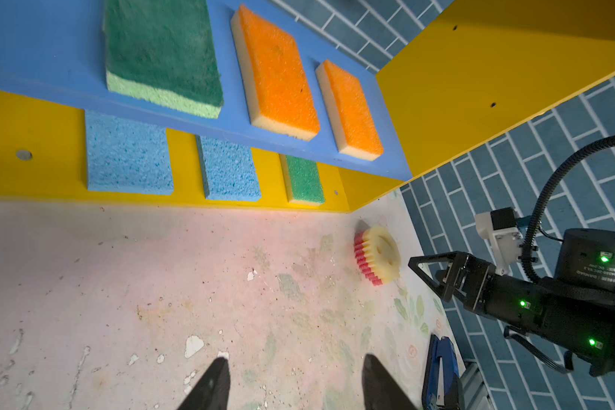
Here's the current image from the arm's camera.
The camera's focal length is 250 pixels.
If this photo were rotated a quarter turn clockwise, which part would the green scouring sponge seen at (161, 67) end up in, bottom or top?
top
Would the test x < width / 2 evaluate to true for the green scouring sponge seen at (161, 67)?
yes
